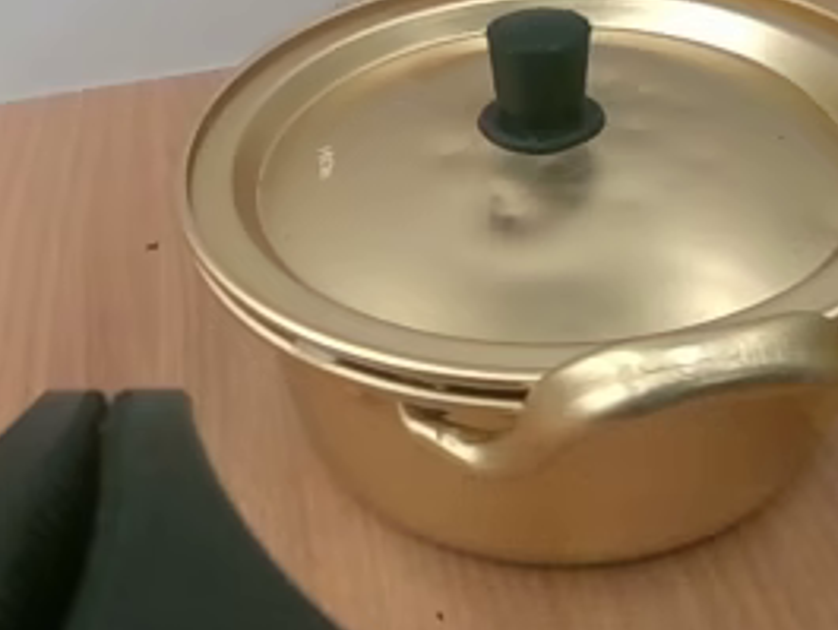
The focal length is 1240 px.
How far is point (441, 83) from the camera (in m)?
0.317
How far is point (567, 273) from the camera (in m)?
0.245
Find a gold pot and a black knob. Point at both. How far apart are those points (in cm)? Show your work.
Gold pot: at (567, 229), depth: about 25.4 cm
Black knob: at (539, 52), depth: about 26.5 cm
Offset across the image: about 3.8 cm
Depth offset = 26.5 - 25.4 = 1.1 cm
Distance = sqrt(offset across the image^2 + depth offset^2) = sqrt(3.8^2 + 1.1^2) = 4.0 cm
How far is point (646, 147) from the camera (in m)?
0.272
